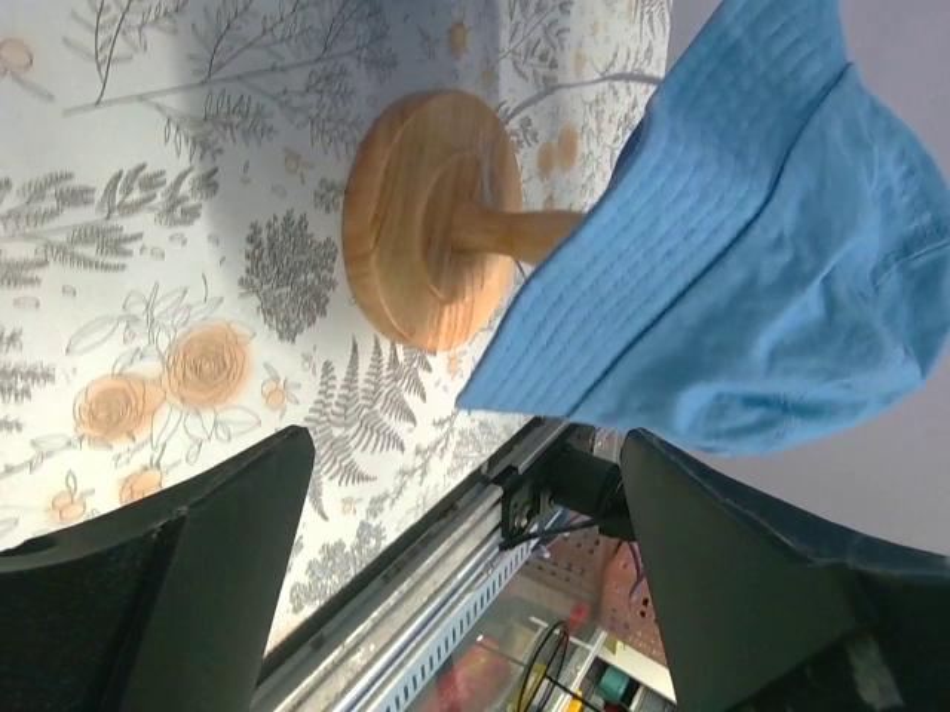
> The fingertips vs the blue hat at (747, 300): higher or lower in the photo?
The fingertips are lower in the photo.
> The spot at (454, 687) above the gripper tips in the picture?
No.
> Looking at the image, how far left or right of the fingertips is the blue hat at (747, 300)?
Around 96 mm right.
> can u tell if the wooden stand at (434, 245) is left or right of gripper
Left, judging by the image.
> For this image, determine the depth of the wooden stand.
327 mm or so.
